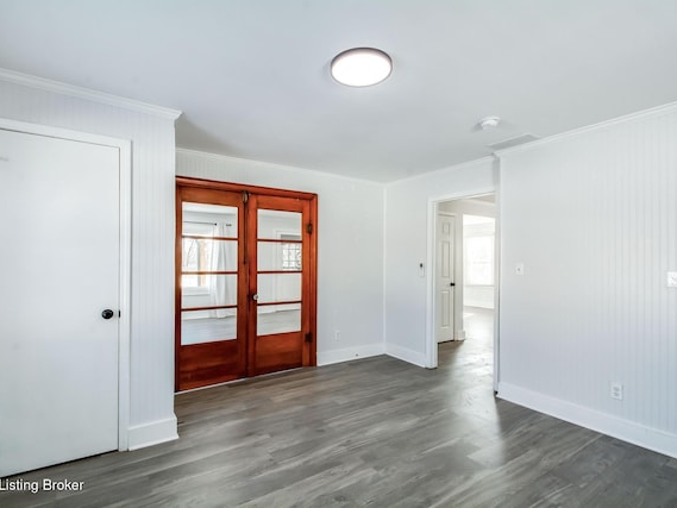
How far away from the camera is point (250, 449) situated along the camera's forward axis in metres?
2.58

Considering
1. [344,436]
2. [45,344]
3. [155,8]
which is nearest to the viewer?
[155,8]

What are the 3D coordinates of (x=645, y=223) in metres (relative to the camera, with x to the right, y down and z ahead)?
(2.38, -0.24, 2.74)

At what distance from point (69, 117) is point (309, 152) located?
6.96 feet

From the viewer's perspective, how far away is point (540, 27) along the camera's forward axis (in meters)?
1.72

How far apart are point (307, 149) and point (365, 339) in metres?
2.85

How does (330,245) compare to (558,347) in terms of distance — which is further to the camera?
(330,245)

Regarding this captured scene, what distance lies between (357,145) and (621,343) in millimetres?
2859

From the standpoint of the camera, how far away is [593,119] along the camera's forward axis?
286cm

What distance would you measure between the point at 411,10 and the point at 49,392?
3131mm

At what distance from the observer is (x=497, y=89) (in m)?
2.36

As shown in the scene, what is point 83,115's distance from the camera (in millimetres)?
2405

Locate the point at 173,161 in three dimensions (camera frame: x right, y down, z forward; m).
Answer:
(-1.34, -0.75, 2.76)

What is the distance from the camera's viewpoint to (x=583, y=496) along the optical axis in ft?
6.95

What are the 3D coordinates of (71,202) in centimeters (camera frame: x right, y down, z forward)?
(-185, -36, 235)

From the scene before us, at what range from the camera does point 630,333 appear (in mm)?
2802

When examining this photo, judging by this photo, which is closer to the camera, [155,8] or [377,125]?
[155,8]

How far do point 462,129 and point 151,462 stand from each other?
11.7ft

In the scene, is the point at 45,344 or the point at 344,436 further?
the point at 344,436

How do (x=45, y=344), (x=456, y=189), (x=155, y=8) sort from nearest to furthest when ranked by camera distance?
(x=155, y=8), (x=45, y=344), (x=456, y=189)

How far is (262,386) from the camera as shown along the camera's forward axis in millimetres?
3849

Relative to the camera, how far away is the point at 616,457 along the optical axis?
2553 mm

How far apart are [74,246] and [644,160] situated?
429 cm
